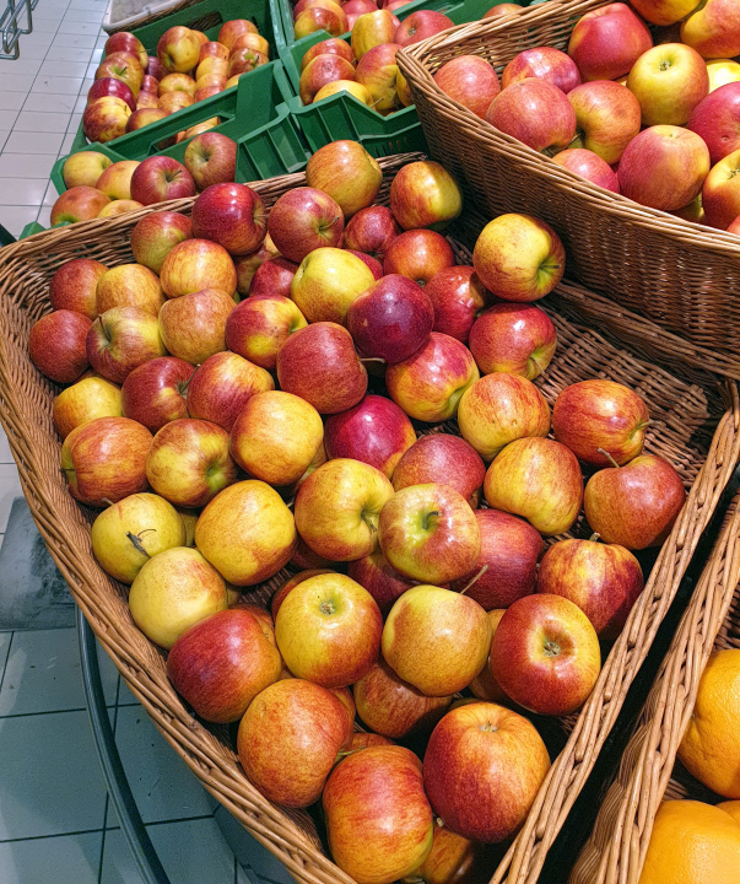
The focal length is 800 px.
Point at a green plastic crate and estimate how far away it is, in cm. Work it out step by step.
Location: (241, 123)
Edge pixels: (54, 165), (292, 118)
Span in the image = sqrt((292 - 54)**2 + (165 - 118)**2) = 243 px
Physical span ~ 32.0 cm
Distance = focal length * physical span / span in the image = 800 * 32.0 / 243 = 105.3 cm
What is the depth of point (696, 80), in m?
0.782
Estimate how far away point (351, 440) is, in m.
0.728
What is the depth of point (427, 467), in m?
0.703
